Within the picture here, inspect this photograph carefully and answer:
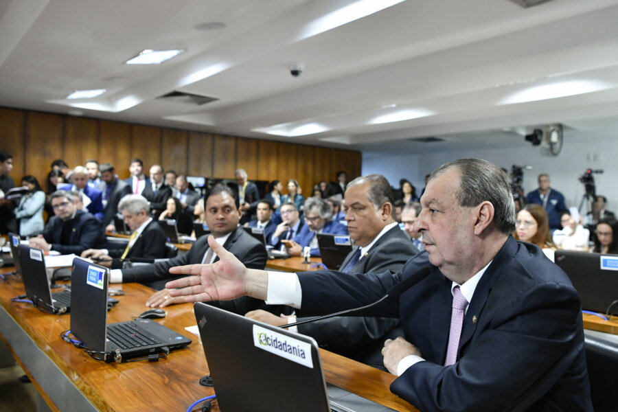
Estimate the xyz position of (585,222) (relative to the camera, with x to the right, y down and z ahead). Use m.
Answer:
(6.54, 0.38, 10.77)

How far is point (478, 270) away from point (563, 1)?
3.32 metres

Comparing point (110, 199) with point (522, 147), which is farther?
point (522, 147)

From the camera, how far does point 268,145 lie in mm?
11688

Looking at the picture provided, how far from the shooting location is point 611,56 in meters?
4.41

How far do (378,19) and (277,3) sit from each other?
0.86 m

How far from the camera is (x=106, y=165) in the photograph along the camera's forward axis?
285 inches

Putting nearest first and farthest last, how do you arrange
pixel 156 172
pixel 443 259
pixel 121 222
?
pixel 443 259 → pixel 121 222 → pixel 156 172

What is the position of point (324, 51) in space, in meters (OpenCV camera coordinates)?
(0.16, -1.64, 4.83)

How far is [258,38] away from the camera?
4555 mm

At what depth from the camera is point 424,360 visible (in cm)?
130

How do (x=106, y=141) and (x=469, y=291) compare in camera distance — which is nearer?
(x=469, y=291)

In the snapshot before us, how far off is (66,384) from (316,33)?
3412mm

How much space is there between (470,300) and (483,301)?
70 mm

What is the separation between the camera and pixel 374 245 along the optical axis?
215cm

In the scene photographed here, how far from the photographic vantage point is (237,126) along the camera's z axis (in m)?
9.58

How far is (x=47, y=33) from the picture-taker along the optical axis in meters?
4.32

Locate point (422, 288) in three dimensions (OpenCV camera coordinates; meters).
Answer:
(0.36, 0.26, 1.43)

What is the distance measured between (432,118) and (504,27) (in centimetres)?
417

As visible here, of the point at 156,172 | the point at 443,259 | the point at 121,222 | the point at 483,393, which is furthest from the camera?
the point at 156,172

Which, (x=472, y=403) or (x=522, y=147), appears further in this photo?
(x=522, y=147)

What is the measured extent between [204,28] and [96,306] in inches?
136

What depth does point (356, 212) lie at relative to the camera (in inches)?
88.8
